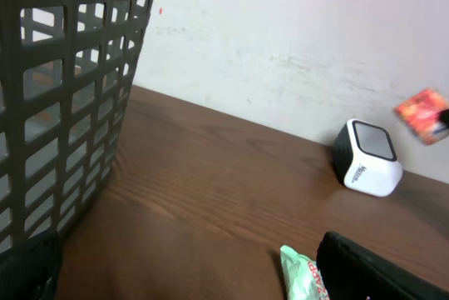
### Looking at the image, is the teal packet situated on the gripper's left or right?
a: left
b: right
b

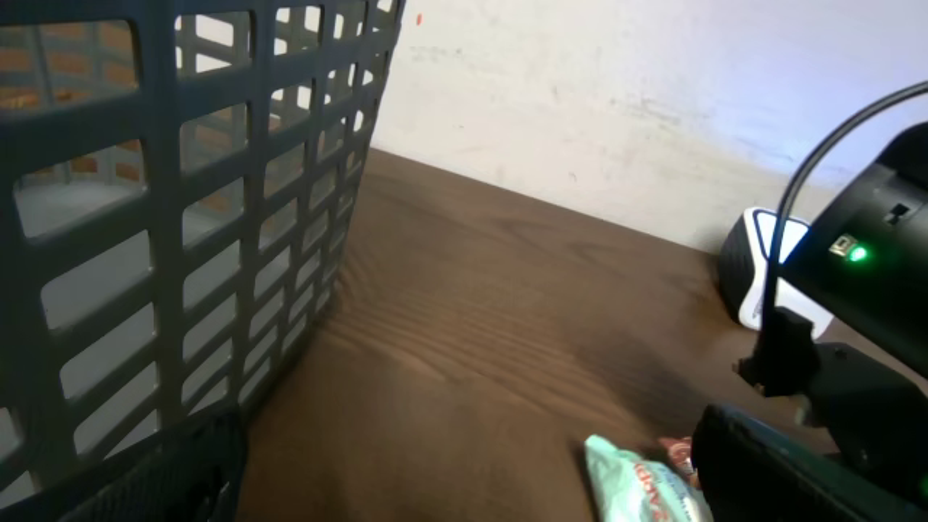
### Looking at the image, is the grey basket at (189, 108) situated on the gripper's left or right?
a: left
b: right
a

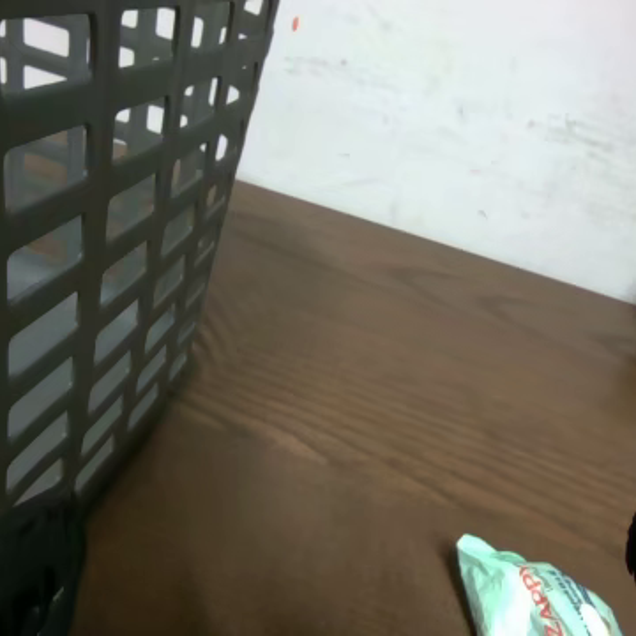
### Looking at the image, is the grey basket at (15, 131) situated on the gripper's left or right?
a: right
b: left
b

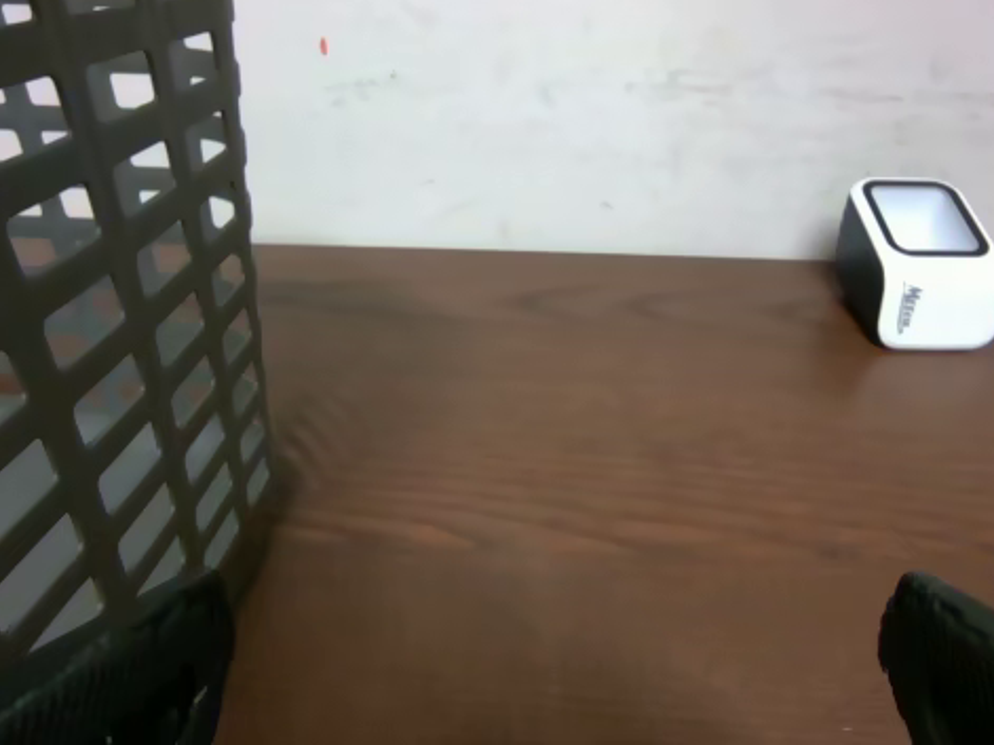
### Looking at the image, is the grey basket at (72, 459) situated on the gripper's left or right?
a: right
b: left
b

